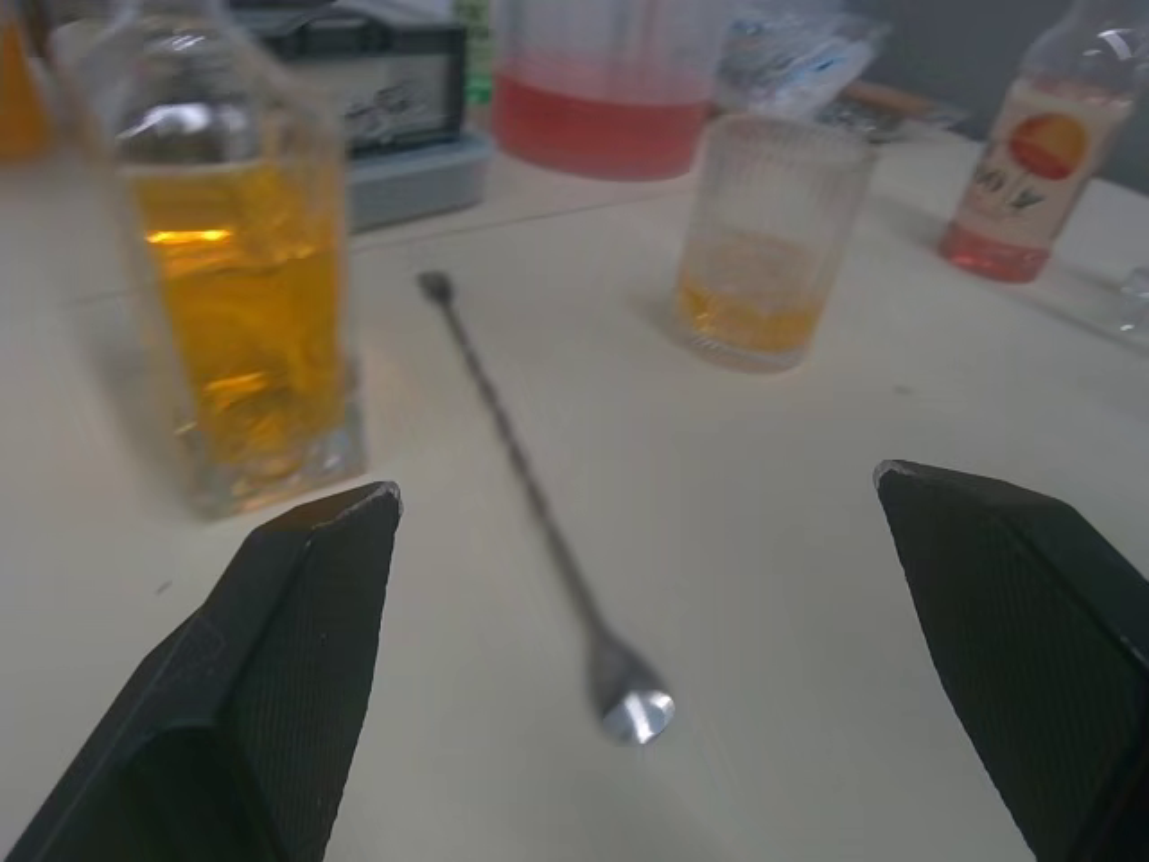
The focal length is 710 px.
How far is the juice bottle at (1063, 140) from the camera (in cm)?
39.0
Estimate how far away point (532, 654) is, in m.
0.184
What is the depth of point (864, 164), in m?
0.275
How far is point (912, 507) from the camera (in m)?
0.092
